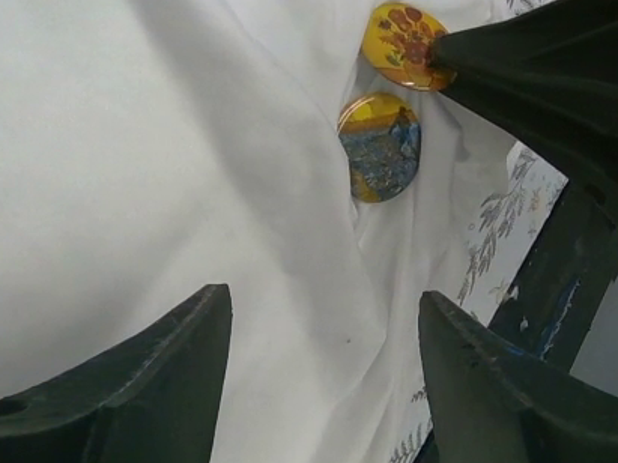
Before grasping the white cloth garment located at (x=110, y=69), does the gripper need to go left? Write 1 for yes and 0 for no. 1
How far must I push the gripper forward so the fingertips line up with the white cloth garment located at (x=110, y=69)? 2.3 in
